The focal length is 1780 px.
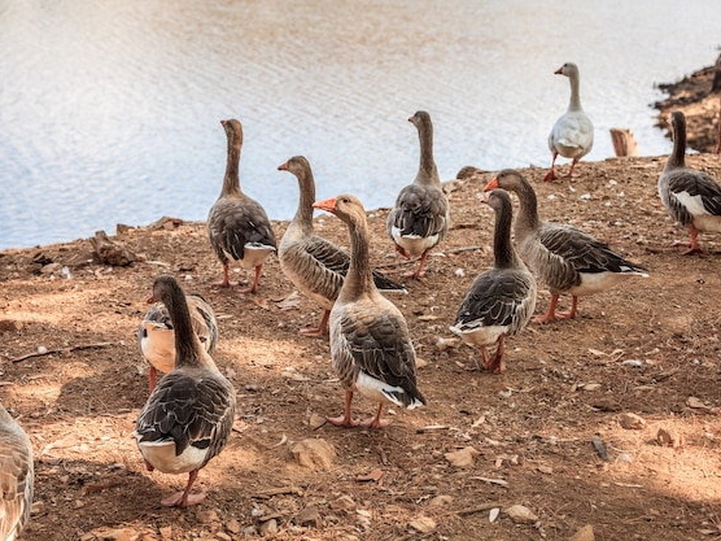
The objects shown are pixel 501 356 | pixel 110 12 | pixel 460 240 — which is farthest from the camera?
pixel 110 12

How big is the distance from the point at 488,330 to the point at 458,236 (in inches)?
247

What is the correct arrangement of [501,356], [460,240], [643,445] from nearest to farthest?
1. [643,445]
2. [501,356]
3. [460,240]

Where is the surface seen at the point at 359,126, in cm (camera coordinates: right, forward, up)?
(-1, 2534, 205)

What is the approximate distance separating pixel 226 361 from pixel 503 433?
8.30ft

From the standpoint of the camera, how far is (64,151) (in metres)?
22.6

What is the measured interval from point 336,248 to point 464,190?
23.8 feet

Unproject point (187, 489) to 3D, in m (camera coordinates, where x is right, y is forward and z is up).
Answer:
(-0.84, 8.62, -1.06)

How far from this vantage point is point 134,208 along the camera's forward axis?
20.2 meters

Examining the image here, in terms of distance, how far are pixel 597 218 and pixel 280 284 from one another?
14.4 ft

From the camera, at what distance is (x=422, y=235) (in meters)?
14.5

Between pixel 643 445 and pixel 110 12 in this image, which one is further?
pixel 110 12

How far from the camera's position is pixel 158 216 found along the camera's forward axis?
20.0 m

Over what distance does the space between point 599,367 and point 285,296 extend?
354 centimetres

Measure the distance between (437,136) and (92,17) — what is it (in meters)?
14.5

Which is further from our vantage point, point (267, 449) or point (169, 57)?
point (169, 57)

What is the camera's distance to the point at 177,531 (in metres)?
8.30

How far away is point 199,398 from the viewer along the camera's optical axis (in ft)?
28.2

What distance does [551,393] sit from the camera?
37.5 feet

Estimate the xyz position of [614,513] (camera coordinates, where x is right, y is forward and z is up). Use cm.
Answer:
(124, 868, -119)

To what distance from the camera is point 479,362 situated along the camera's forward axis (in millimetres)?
12368

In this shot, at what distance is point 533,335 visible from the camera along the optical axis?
1331cm
